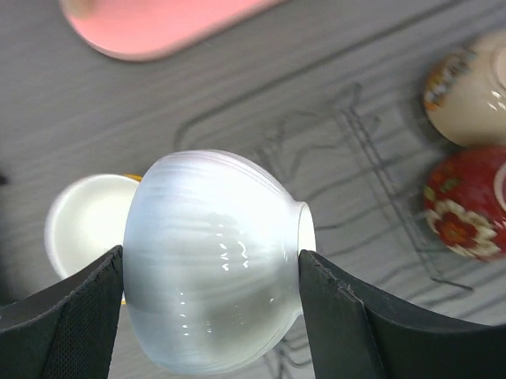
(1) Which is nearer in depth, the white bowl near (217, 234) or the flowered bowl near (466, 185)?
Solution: white bowl
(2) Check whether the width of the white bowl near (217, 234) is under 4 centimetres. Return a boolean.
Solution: False
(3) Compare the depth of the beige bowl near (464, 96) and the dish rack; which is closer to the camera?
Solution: beige bowl
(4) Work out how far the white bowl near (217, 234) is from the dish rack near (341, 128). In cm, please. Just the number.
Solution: 31.7
